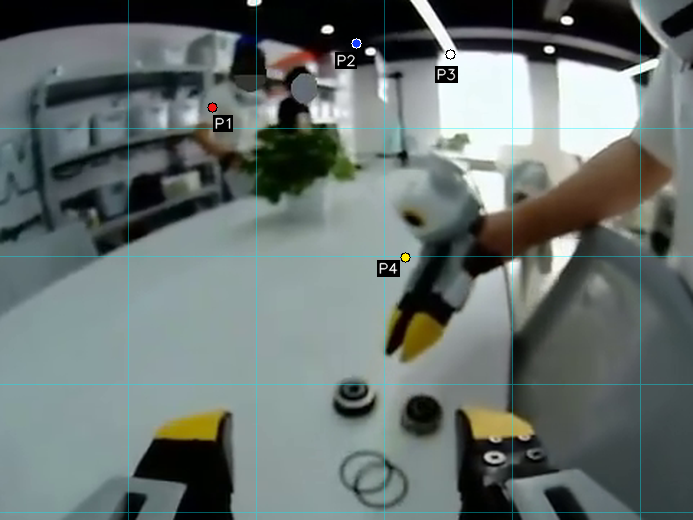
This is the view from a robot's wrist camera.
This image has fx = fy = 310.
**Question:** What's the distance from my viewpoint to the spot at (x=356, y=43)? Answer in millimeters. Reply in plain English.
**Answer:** 4143 mm from the camera.

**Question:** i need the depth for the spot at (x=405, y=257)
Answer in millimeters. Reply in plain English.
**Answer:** 631 mm, roughly.

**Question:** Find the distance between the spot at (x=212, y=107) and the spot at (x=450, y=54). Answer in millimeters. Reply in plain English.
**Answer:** Around 4510 mm.

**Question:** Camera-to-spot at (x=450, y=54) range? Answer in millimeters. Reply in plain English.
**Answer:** It's roughly 4092 mm from the lens.

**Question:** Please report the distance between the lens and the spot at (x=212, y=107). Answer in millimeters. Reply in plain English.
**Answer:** Looks like 1388 mm.

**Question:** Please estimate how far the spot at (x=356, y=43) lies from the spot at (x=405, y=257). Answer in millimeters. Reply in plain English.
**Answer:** They're about 4997 mm apart.

